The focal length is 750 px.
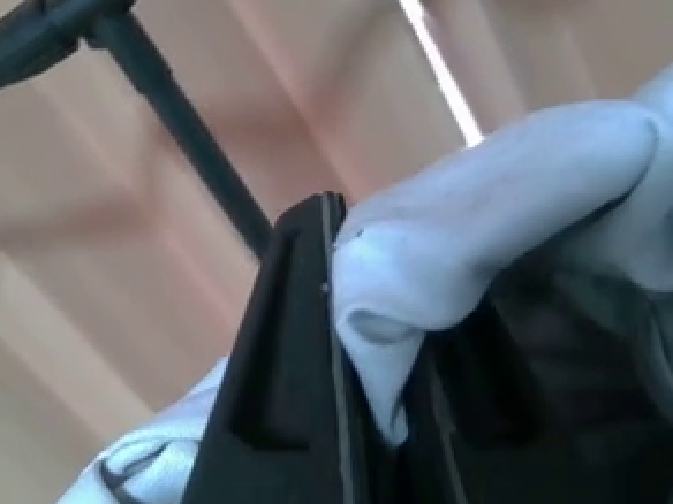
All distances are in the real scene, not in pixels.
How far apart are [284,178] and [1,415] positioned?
41.4 centimetres

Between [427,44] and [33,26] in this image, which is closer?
[33,26]

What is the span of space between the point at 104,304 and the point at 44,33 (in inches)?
14.57

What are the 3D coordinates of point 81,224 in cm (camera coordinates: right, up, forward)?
(-23.7, 2.6, 67.9)

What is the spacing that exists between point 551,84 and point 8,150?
46.5 cm

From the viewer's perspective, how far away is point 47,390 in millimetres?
797

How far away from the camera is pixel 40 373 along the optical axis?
784 mm

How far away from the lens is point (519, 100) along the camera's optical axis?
61.6 centimetres

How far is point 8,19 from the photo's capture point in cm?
39.2

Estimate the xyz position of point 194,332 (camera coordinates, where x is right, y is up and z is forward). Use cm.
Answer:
(-14.8, -8.2, 76.2)

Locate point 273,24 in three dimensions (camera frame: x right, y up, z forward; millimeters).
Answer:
(-56, 189, 623)

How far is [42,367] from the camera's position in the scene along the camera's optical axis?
0.77 m

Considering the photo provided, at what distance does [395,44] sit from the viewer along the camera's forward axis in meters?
0.61

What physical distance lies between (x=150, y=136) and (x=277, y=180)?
12.1 centimetres

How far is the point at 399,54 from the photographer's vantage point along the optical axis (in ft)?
2.01

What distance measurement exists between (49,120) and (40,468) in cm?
42.3

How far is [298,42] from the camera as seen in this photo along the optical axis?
0.63 metres

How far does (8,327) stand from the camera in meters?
0.74

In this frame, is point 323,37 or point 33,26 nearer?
point 33,26

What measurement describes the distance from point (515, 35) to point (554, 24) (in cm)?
4.6

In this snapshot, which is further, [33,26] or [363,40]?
[363,40]
